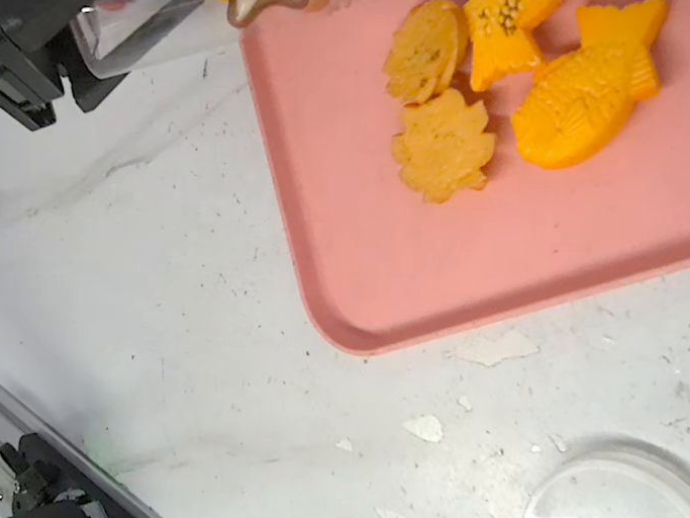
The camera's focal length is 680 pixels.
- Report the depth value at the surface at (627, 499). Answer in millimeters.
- Approximately 266 millimeters.
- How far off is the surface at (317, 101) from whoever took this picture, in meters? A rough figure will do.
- Approximately 0.33 meters.
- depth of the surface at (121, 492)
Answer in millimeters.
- Approximately 449 millimeters.
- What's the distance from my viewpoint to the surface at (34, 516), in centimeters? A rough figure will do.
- Approximately 42 centimeters.
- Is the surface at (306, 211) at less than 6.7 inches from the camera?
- No.
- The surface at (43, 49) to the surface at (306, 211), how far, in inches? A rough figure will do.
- Approximately 6 inches.
